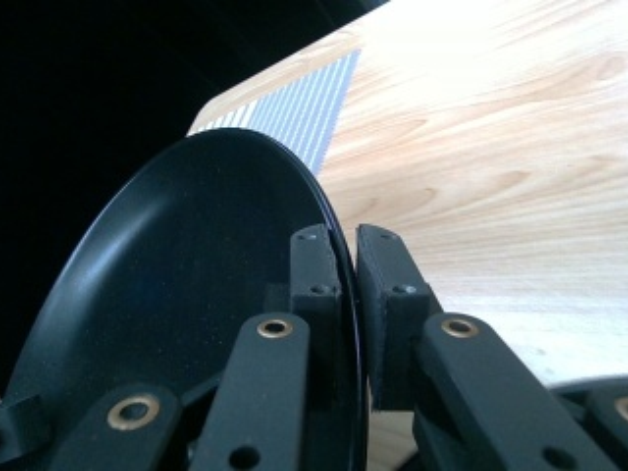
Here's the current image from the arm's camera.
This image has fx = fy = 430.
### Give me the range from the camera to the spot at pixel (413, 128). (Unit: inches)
around 11.6 inches

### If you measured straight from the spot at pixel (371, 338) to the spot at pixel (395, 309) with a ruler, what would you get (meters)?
around 0.010 meters

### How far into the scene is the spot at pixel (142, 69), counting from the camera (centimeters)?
around 113.2 centimeters

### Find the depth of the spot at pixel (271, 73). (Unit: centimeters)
around 51.6 centimeters

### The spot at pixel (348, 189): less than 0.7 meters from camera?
yes

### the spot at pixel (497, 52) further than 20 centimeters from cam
yes

